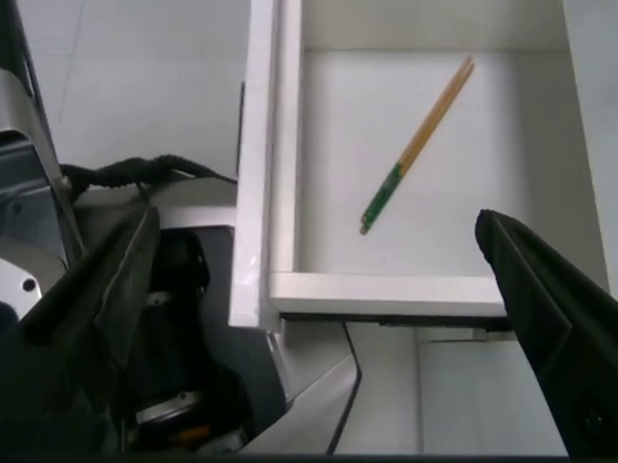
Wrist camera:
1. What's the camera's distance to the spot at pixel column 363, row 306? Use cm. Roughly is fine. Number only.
33
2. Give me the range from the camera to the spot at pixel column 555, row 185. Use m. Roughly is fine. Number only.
0.45
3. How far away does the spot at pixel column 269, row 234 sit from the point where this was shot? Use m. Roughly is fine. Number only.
0.31
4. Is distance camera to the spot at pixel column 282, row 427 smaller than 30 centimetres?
Nope.
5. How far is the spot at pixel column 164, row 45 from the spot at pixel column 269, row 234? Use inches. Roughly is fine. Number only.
34
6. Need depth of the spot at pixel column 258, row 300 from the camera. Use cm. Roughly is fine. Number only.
27
